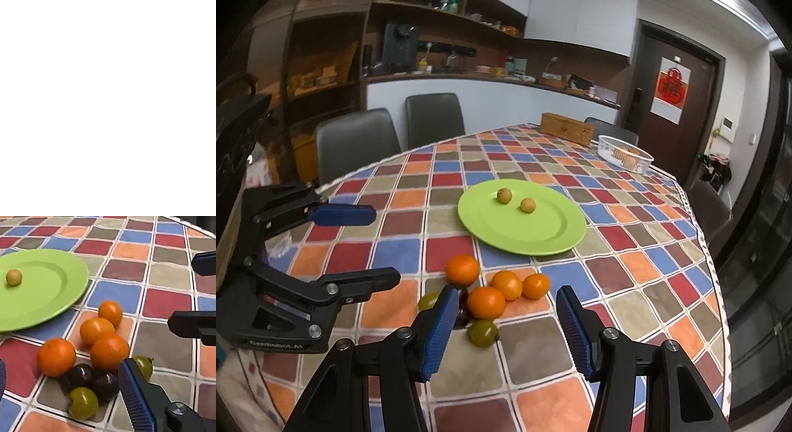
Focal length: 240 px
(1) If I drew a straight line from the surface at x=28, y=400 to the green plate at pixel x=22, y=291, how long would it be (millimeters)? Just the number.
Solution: 191
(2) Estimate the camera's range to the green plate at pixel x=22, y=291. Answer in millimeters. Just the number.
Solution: 349
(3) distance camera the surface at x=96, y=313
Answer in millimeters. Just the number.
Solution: 312
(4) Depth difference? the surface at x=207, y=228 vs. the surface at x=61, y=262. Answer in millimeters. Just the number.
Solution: 1083
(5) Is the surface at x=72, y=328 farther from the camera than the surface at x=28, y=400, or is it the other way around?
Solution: surface at x=72, y=328
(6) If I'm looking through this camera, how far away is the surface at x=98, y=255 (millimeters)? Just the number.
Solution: 435
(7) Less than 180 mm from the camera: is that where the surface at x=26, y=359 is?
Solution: No
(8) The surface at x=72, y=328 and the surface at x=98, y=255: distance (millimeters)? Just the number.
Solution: 196
